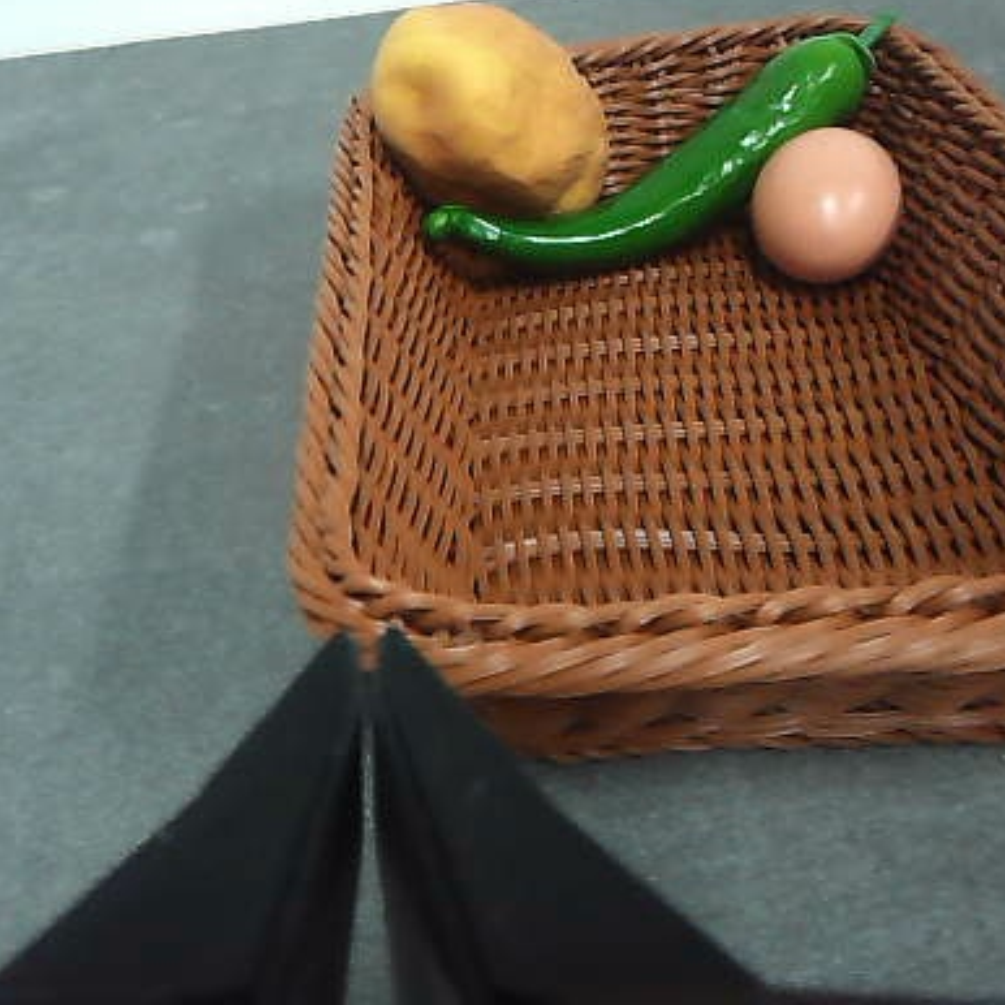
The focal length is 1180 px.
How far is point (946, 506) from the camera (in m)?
0.28
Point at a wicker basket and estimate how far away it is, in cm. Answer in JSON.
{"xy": [688, 628], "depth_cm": 19.5}
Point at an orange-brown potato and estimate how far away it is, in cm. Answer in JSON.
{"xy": [488, 110], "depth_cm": 35.2}
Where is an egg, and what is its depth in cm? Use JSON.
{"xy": [829, 204], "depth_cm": 34.7}
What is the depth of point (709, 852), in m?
0.23
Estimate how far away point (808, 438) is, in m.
0.31
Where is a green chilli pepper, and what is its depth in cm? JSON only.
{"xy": [678, 170], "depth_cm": 38.7}
